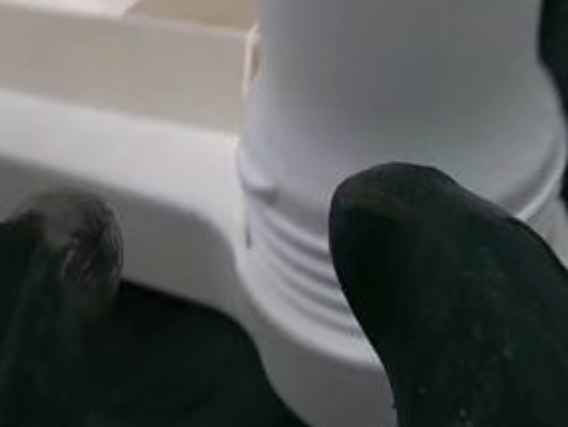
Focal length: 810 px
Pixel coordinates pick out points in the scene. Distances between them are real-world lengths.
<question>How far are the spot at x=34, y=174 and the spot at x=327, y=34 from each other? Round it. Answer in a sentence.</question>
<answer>The Euclidean distance from the spot at x=34, y=174 to the spot at x=327, y=34 measures 4 inches.</answer>
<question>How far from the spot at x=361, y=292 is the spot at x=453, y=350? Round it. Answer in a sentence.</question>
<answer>Measured in 3D, the distance from the spot at x=453, y=350 to the spot at x=361, y=292 is 1 inch.</answer>
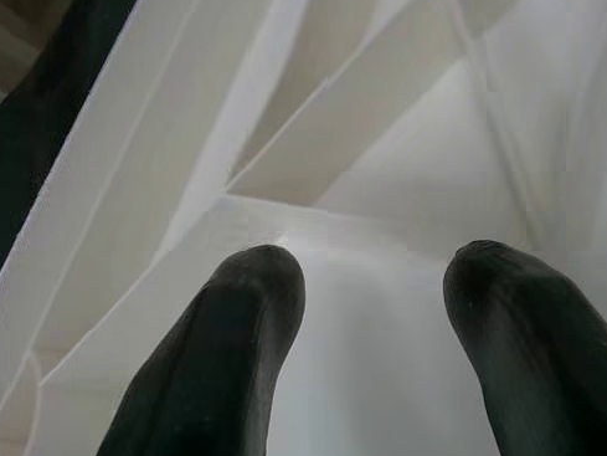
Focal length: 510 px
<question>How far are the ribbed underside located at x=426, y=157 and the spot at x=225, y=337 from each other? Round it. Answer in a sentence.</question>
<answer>The Euclidean distance from the ribbed underside located at x=426, y=157 to the spot at x=225, y=337 measures 4 inches.</answer>
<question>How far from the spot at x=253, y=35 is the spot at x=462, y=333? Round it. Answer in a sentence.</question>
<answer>Measured in 3D, the distance from the spot at x=462, y=333 to the spot at x=253, y=35 is 7 inches.</answer>
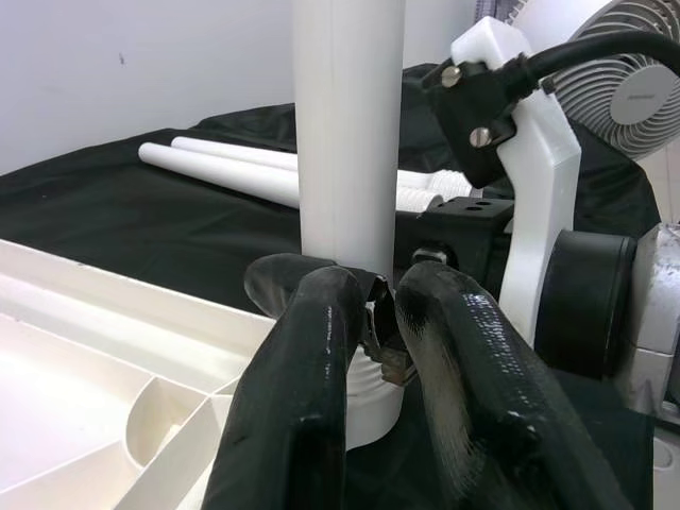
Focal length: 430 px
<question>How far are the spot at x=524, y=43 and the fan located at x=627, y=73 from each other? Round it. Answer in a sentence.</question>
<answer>The Euclidean distance from the spot at x=524, y=43 to the fan located at x=627, y=73 measures 13 inches.</answer>
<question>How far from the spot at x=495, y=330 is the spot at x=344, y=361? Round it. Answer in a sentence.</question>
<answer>Measured in 3D, the distance from the spot at x=344, y=361 to the spot at x=495, y=330 is 1 inch.</answer>
